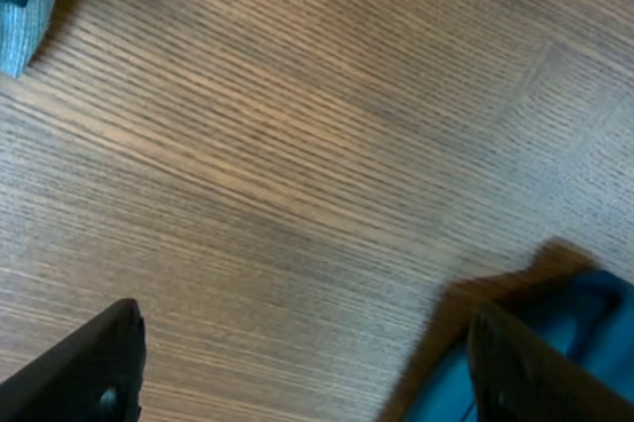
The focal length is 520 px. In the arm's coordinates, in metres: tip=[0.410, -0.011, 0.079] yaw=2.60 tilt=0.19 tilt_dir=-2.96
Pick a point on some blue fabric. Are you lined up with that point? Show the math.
Blue fabric: at (601, 321)
Going straight down, the gripper lands at: (272, 153)
Error right in the picture ≈ 0.137 m
Error up in the picture ≈ -0.078 m
Picture right, in the arm's axes = (cos(yaw), sin(yaw)) = (cos(2.60), sin(2.60)) = (-0.857, 0.516)
Picture up, in the arm's axes = (-sin(yaw), cos(yaw)) = (-0.516, -0.857)
Move = error right * picture right + error up * picture up = 0.137 * (-0.857, 0.516) + (-0.078) * (-0.516, -0.857) = (-0.077, 0.138) m
Target = tip + move = (0.410, -0.011) + (-0.077, 0.138) = (0.333, 0.127) m
Distance to move = sqrt((-0.077)^2 + 0.138^2) = 0.158 m
Lined up (within 0.02 m)? 0.158 >= 0.02, so no
